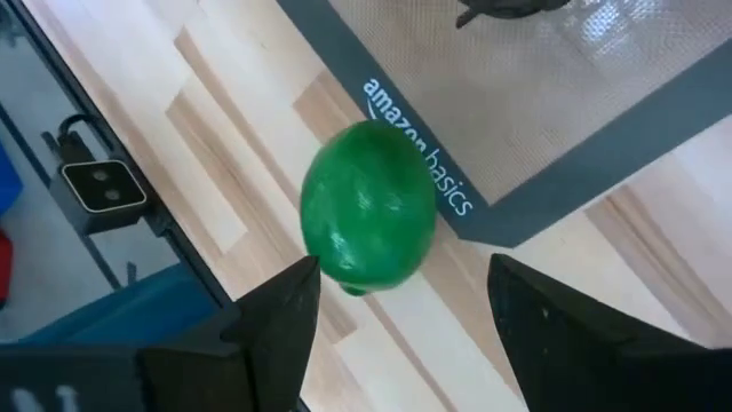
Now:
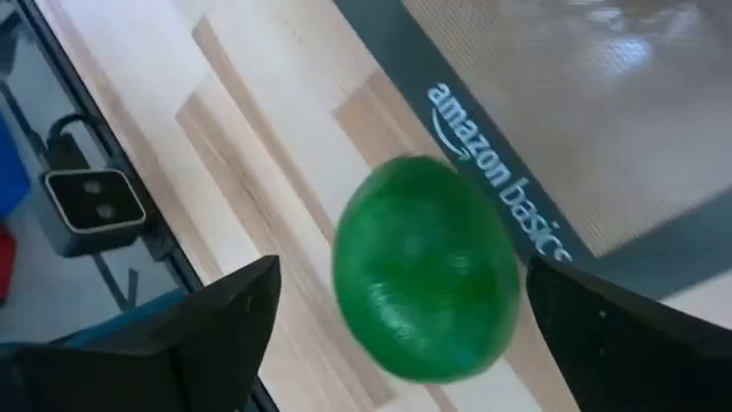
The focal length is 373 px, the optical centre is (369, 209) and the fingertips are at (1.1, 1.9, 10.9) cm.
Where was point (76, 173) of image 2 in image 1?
[85, 164]
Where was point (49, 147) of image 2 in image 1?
[60, 143]
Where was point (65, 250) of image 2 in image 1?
[84, 228]
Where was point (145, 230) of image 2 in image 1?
[147, 210]
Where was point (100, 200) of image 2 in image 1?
[107, 186]
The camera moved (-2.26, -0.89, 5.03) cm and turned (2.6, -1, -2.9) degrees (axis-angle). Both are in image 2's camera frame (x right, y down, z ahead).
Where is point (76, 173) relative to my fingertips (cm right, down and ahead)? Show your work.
Match in image 1: (85, 164)
Lens distortion: small
Without the rotation = (85, 164) rotated by (-2.6, 1, 2.9) degrees = (99, 168)
Shift in x = 99 - 76 = 23 px
Pixels from centre = 99 - 369 = -270 px
Depth = (focal length * move right - pixels from centre * move ahead) / shift = (373 * (-2.26) - (-270) * 5.03) / 23 = (-842.98 - (-1358.1)) / 23 = 515.12 / 23 = 22.4 cm
Right of the camera ≈ -17.9 cm
Down from the camera ≈ -2.2 cm
From the fingertips = (right, down, depth) - fingertips = (-17.9, -2.2, 22.4) - (1.1, 1.9, 10.9) = (-19.0, -4.1, 11.5) cm
Is that point where the fingertips would close? no
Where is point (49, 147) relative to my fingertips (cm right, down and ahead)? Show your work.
Match in image 1: (60, 143)
Lens distortion: small
Without the rotation = (60, 143) rotated by (-2.6, 1, 2.9) degrees = (76, 146)
Shift in x = 76 - 49 = 27 px
Pixels from centre = 76 - 369 = -293 px
Depth = (focal length * move right - pixels from centre * move ahead) / shift = (373 * (-2.26) - (-293) * 5.03) / 27 = (-842.98 - (-1473.79)) / 27 = 630.81 / 27 = 23.4 cm
Right of the camera ≈ -20.4 cm
Down from the camera ≈ -3.9 cm
From the fingertips = (right, down, depth) - fingertips = (-20.4, -3.9, 23.4) - (1.1, 1.9, 10.9) = (-21.5, -5.8, 12.5) cm
Is that point where the fingertips would close? no
